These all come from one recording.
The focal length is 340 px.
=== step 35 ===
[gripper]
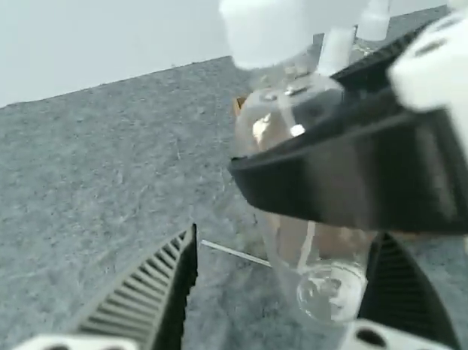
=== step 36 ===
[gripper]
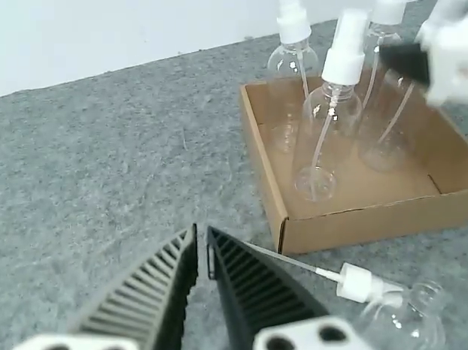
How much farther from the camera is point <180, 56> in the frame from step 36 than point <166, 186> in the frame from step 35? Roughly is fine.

0.10 m.

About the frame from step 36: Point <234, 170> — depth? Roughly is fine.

0.27 m.

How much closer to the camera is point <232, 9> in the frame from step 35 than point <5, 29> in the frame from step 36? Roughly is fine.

0.25 m.

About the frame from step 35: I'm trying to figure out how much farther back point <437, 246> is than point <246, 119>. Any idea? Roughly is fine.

0.13 m.

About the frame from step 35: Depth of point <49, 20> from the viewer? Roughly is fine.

0.34 m.

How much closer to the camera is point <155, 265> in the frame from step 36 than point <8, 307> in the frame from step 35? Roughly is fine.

0.13 m.

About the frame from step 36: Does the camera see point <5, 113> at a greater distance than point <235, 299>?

Yes.

